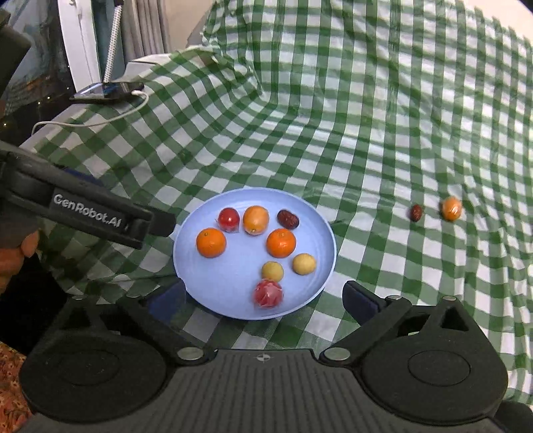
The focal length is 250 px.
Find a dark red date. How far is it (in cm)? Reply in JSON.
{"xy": [287, 219], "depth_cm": 33.8}
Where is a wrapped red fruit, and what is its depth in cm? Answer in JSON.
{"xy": [268, 293], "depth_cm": 25.2}
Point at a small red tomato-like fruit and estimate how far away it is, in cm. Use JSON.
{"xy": [229, 219], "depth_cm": 33.0}
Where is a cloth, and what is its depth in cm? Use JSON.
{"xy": [474, 222], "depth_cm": 34.0}
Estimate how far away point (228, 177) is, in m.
0.421
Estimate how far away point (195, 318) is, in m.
0.259
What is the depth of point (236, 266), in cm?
30.2
